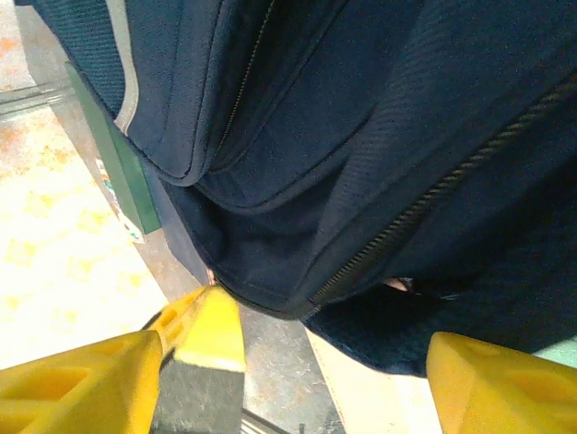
closest to cam between the surface at [113, 302] and the surface at [106, 380]? -> The surface at [106, 380].
How far is the surface at [171, 337] from where the picture was taken? -> Around 168 mm.
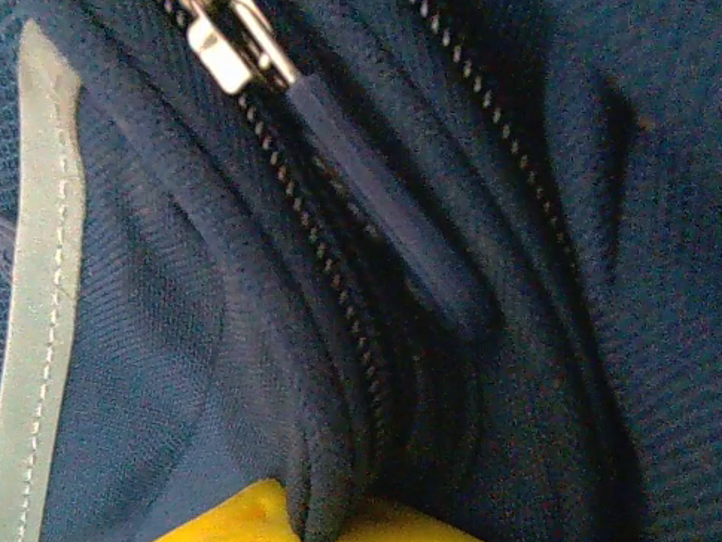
closest to cam between the surface at [308, 255] and the surface at [54, 145]? -> The surface at [308, 255].
How far is the surface at [3, 453] from where the picture was taken? -> Around 119 mm.
